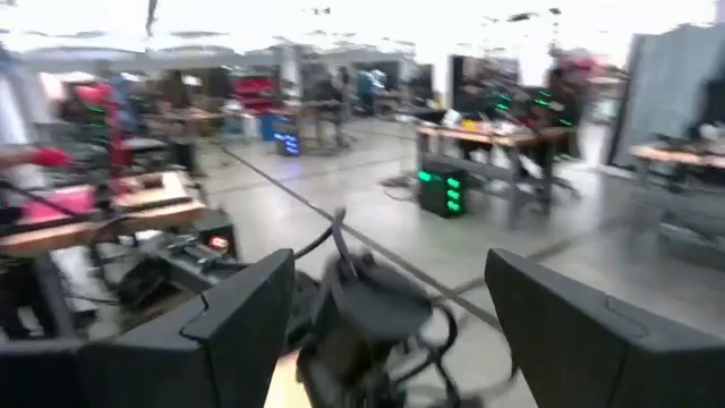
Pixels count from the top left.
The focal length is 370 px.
The range from the camera to the spot at (407, 134) is 6.7 m.
Of the spot at (139, 203) and the spot at (395, 39), the more distant from the viewpoint is the spot at (395, 39).
The estimated distance from the spot at (284, 262) to the spot at (407, 134) is 6.8 m.
The spot at (403, 195) sits 4.5 m from the camera.
The segment joining the spot at (395, 39) and the spot at (399, 151) has a length of 1.8 m.
